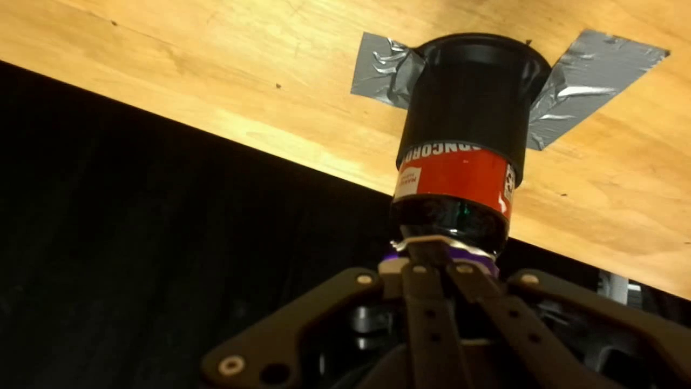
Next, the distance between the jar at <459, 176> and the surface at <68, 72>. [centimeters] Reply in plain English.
Taking depth into account, the jar at <459, 176> and the surface at <68, 72> are 41.5 cm apart.
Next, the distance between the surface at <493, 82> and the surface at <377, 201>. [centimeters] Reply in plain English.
Taking depth into account, the surface at <493, 82> and the surface at <377, 201> are 56.8 cm apart.
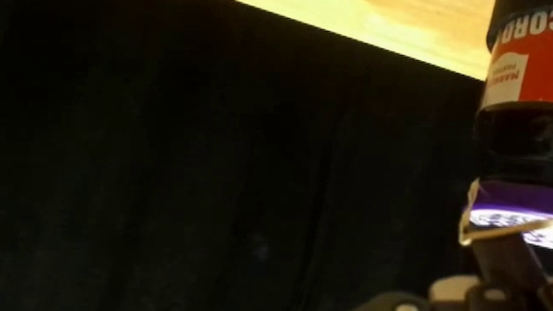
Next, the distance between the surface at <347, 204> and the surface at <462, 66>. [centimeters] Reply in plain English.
Taking depth into account, the surface at <347, 204> and the surface at <462, 66> are 30.2 cm apart.
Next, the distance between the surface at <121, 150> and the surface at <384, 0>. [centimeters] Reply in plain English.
Taking depth into account, the surface at <121, 150> and the surface at <384, 0> are 39.8 cm apart.
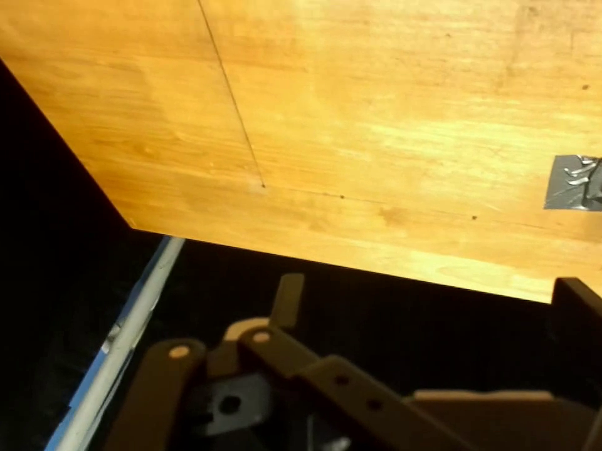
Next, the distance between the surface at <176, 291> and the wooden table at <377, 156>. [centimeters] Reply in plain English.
Taking depth into account, the surface at <176, 291> and the wooden table at <377, 156> are 66.8 cm apart.
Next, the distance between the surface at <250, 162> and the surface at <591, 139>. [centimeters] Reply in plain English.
Taking depth into account, the surface at <250, 162> and the surface at <591, 139> are 30.6 cm apart.
